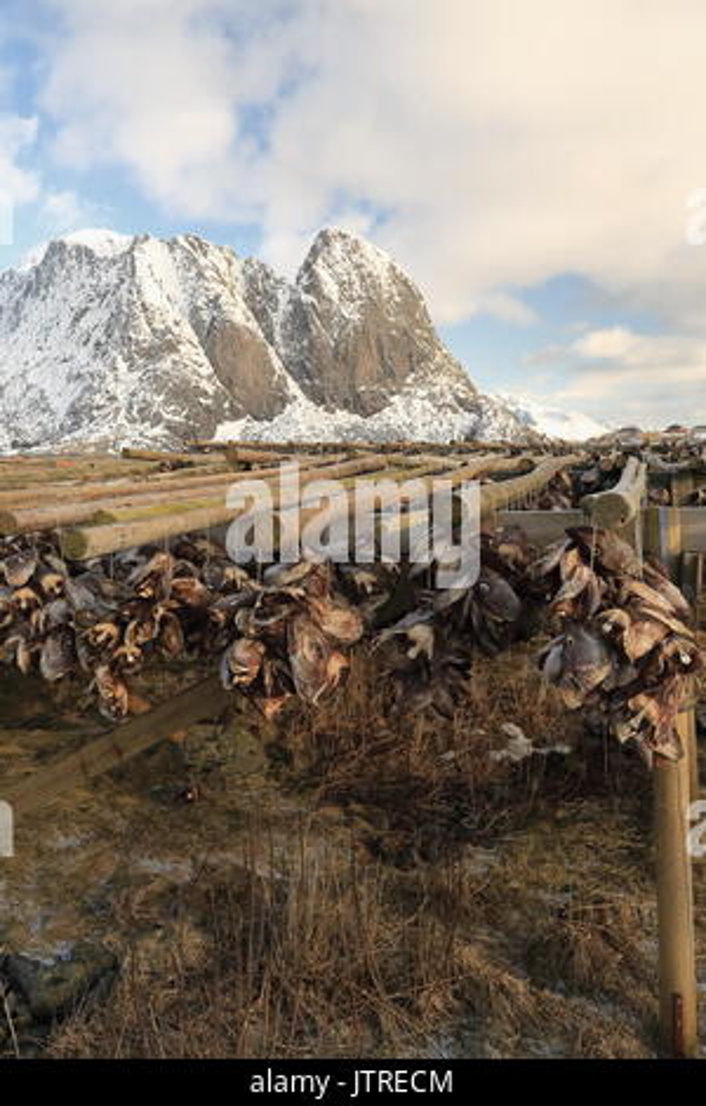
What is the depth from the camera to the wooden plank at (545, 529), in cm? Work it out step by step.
Opposite edges: (496, 523), (583, 523)
Real span parallel to the image plane ≈ 36.4 cm
Apparent span = 583 - 496 = 87 px
Focal length ≈ 720 px
Depth = focal length × real span / apparent span = 720 × 36.4 / 87 = 301.2 cm
